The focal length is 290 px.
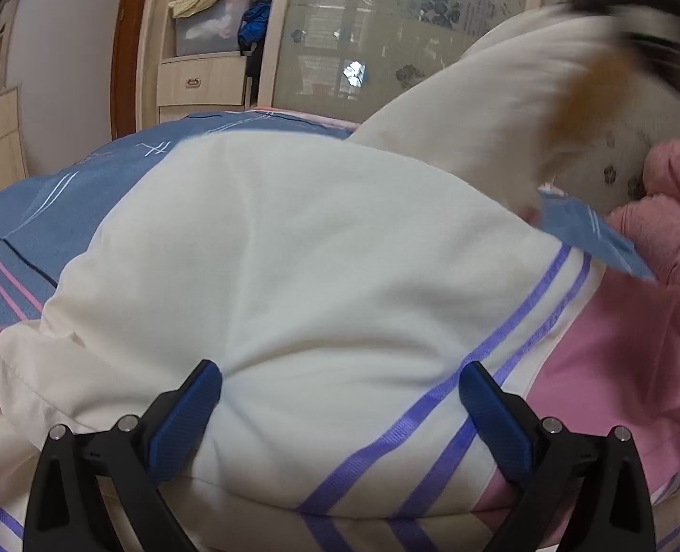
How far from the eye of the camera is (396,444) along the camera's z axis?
8.2 cm

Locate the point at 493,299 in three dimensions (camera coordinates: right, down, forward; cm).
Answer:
(6.4, 0.9, 11.0)

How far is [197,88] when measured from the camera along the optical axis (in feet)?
2.88

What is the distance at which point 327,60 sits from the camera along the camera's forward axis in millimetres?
741

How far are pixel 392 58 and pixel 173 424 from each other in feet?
3.21

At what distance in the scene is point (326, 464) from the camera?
0.08 m

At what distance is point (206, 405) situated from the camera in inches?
3.45

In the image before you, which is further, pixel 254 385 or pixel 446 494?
pixel 254 385

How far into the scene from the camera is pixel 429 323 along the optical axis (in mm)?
107

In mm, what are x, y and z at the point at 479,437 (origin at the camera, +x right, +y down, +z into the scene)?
(48, 55, 81)

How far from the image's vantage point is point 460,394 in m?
0.10

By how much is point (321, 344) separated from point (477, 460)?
69 millimetres

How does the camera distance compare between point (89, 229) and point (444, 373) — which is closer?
point (444, 373)

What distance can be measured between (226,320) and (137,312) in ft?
0.14

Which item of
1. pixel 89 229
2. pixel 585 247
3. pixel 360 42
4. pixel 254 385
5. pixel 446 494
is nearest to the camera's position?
pixel 446 494

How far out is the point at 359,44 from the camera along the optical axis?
0.69m

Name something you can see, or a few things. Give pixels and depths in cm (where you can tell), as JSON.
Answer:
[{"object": "pale wooden cabinet", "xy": [201, 79], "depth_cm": 85.2}, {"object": "clear storage box", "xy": [206, 31]}, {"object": "blue bedsheet", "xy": [44, 207]}]

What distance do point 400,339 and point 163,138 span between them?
1.749 ft
